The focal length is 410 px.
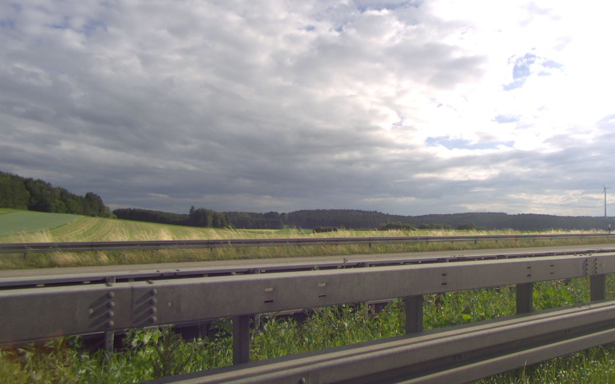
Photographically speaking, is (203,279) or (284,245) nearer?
(203,279)

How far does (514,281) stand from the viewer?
3201 mm

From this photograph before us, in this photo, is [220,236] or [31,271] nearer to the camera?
[31,271]

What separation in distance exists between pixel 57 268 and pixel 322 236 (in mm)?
10474

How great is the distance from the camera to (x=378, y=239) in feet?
65.8

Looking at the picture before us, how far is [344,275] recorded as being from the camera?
462 centimetres

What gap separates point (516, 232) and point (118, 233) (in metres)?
23.2

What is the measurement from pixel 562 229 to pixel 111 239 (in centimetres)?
3087

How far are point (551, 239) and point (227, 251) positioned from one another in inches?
908

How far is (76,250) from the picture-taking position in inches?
539

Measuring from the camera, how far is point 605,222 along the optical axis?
32.3 m

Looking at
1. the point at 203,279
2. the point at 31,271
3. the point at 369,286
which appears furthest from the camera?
the point at 31,271

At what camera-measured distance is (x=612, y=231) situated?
108 feet

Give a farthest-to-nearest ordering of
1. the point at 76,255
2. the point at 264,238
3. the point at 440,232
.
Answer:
the point at 440,232 > the point at 264,238 > the point at 76,255

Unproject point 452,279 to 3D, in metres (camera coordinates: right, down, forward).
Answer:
(3.92, 2.26, 10.80)

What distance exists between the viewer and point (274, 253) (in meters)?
16.7

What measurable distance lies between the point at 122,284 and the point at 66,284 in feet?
4.18

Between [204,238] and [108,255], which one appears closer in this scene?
[108,255]

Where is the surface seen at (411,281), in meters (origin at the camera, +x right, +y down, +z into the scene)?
(2.61, 2.17, 10.10)

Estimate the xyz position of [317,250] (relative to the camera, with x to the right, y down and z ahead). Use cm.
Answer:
(44, 250, 1789)

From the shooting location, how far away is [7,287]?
861cm

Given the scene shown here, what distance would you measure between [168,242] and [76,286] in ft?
20.6

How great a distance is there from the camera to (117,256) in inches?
552
